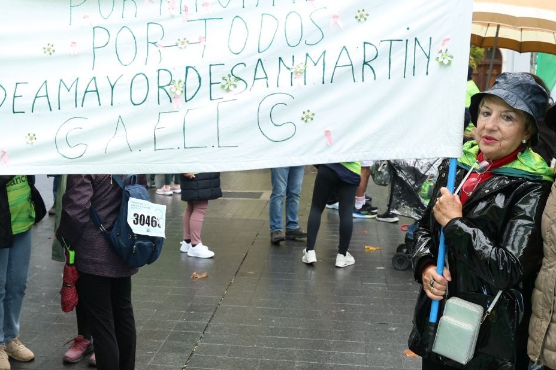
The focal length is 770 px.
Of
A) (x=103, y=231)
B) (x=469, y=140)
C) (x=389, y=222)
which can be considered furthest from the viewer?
(x=389, y=222)

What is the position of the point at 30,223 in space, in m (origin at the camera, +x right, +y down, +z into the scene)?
(-1.66, 0.25, 5.02)

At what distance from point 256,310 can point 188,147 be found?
4.04 meters

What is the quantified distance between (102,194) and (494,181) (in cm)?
211

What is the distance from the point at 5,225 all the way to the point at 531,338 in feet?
10.6

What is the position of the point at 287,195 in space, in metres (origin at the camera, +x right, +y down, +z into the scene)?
(0.10, 0.14, 9.73)

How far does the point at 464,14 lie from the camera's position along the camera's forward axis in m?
2.88

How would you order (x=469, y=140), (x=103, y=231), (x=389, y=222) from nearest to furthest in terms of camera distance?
(x=103, y=231), (x=469, y=140), (x=389, y=222)

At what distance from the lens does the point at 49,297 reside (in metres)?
6.83

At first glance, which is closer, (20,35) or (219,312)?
(20,35)

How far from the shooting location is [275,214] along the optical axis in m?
9.65

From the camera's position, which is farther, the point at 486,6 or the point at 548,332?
the point at 486,6

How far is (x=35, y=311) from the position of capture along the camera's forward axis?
6.40 metres

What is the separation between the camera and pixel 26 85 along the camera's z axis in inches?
113

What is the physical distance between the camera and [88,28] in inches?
114

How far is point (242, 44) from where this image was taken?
289 centimetres

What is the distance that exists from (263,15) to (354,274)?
18.2 ft

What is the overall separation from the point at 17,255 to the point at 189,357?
4.64ft

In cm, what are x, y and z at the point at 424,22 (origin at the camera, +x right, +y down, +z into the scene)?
(52, -59, 288)

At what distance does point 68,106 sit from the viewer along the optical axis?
2864 mm

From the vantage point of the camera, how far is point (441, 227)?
309cm

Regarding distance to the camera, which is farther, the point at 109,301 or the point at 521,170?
the point at 109,301

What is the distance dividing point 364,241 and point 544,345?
695cm
